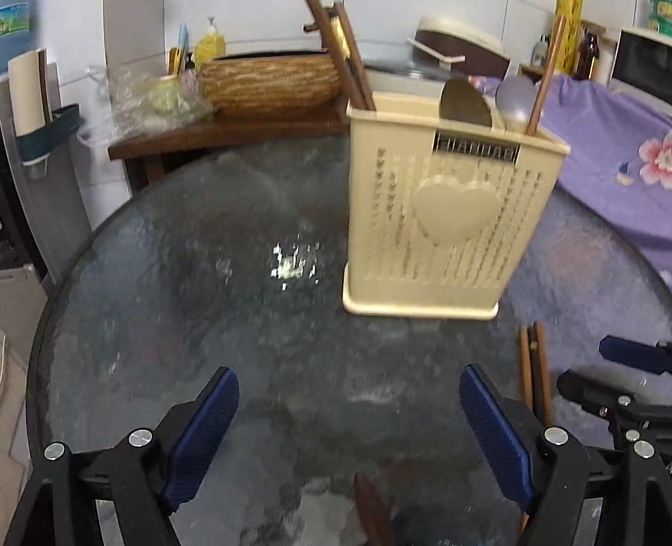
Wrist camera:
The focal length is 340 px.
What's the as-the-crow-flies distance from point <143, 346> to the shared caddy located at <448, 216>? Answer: Approx. 24.6 centimeters
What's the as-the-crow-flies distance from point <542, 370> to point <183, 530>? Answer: Approx. 27.0 centimeters
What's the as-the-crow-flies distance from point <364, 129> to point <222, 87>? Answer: Approx. 64.3 centimeters
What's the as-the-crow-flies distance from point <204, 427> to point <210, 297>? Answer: Approx. 21.0 centimeters
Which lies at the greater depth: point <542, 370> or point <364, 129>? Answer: Point <542, 370>
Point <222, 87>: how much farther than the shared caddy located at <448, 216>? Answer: Approx. 44.4 centimeters
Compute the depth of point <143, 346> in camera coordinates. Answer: Approx. 23.4 centimeters
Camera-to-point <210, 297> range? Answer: Approx. 28.0 centimeters
